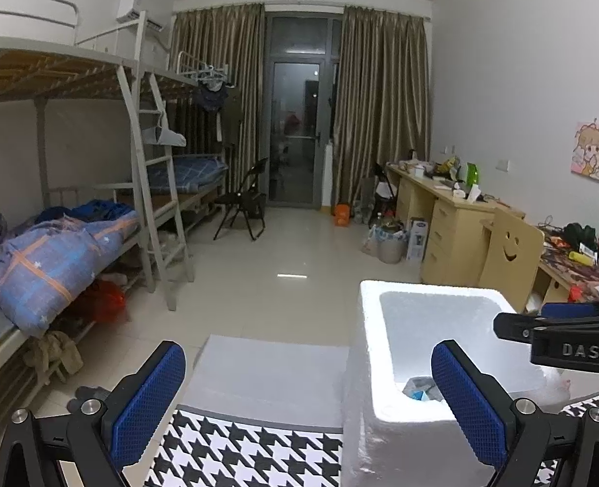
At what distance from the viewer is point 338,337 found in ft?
5.25

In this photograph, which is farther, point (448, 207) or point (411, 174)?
point (411, 174)

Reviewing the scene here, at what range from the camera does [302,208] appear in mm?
3975

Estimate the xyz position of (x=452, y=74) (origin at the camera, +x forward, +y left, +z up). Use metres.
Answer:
(2.561, -1.632, 1.860)

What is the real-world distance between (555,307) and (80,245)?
1.35m

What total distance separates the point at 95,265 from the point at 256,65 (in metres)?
3.12

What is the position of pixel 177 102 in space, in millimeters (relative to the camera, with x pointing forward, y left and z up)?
(3339, 1587, 1828)

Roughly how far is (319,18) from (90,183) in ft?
10.75

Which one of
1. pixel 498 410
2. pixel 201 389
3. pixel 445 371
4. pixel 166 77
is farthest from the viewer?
pixel 166 77

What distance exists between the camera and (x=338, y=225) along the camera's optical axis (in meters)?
3.39

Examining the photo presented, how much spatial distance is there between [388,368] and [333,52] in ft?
12.93

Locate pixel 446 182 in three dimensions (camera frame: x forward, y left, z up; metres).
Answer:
(2.293, -1.241, 0.533)

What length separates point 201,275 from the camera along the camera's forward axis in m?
2.16

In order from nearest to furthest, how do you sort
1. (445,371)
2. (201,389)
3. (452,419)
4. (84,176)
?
(445,371)
(452,419)
(201,389)
(84,176)

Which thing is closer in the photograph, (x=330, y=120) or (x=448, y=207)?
(x=448, y=207)

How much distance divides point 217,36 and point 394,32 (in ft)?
7.23

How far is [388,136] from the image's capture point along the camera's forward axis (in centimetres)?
342.0

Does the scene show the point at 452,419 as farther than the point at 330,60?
No

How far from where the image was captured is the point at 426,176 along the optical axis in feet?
8.42

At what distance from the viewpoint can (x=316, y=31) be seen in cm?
313.3

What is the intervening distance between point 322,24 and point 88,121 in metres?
2.95

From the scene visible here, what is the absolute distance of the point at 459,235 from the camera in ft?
5.35

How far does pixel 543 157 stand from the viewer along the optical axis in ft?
4.42
